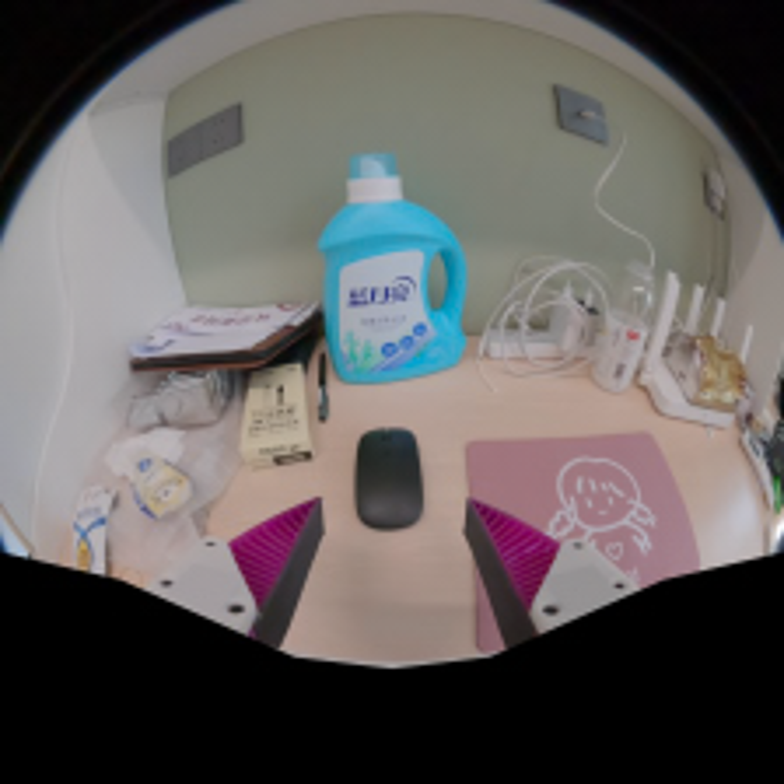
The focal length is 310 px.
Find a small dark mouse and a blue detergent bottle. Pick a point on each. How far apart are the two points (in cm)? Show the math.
Small dark mouse: at (386, 460), depth ≈ 26.3 cm
Blue detergent bottle: at (379, 250), depth ≈ 29.3 cm
Difference in the image plane ≈ 20.6 cm
Depth difference = 29.3 − 26.3 = 3.0 cm
Straight-line distance = √(difference in the image plane² + depth difference²) = √(20.6² + 3.0²) = 20.8 cm
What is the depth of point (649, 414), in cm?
30.8
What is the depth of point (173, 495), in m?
0.220
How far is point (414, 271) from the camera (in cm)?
31.5
